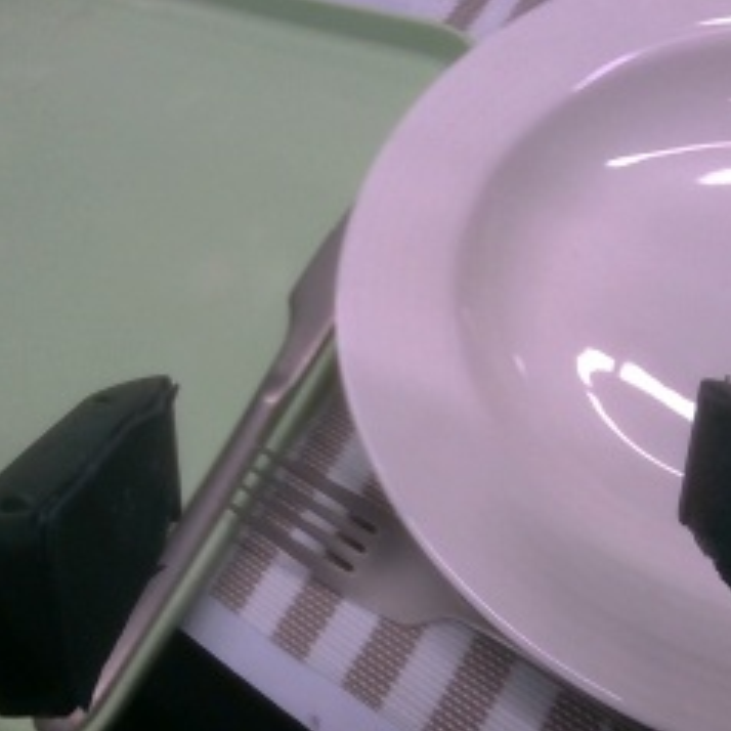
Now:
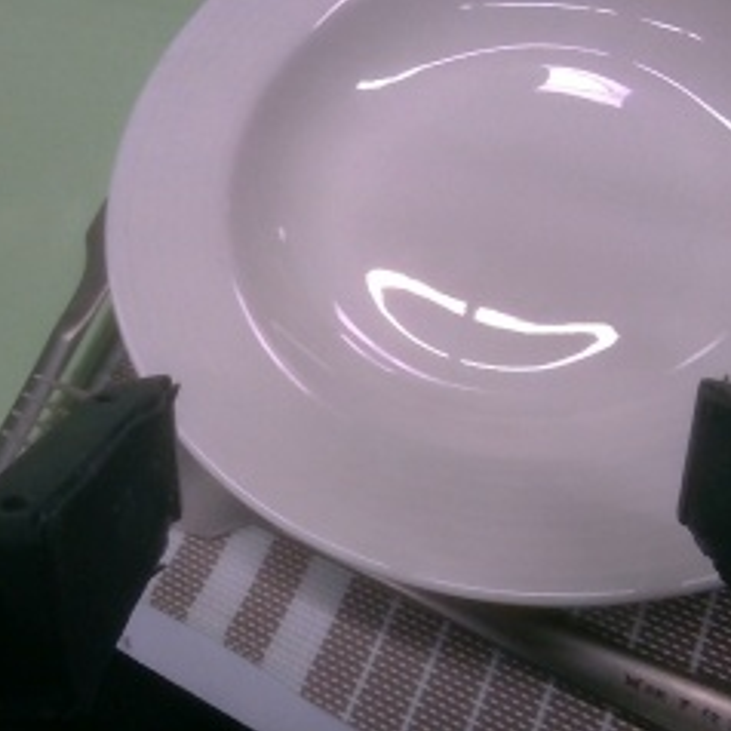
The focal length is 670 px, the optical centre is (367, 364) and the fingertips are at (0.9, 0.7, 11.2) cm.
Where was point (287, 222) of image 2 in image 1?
[507, 290]
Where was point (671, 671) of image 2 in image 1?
out of view
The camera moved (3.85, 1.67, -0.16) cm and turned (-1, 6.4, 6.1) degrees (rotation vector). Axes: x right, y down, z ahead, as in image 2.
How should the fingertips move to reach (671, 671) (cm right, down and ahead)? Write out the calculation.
Same point in image 1: out of view, so can't triangulate
Depth ≈ 14.0 cm
Right of the camera = (x - centre x) × depth / focal length = (671 - 367) × 14.0 / 670 = 6.4 cm
Down from the camera = (y - centre y) × depth / focal length = (671 - 364) × 14.0 / 670 = 6.4 cm
Offset = (right, down, depth) - fingertips = (6.4, 6.4, 14.0) - (0.9, 0.7, 11.2) = (5.5, 5.7, 2.8) cm
Would the fingertips close on that exact spot? no
